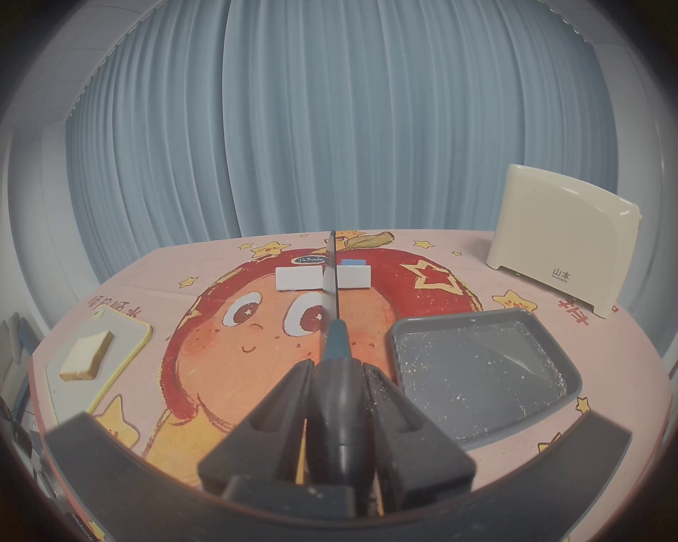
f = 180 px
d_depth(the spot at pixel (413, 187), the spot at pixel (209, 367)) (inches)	27.2
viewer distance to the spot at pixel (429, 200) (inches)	32.0
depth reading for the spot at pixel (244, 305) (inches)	7.9
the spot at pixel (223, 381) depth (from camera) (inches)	4.5
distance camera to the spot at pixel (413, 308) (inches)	6.9
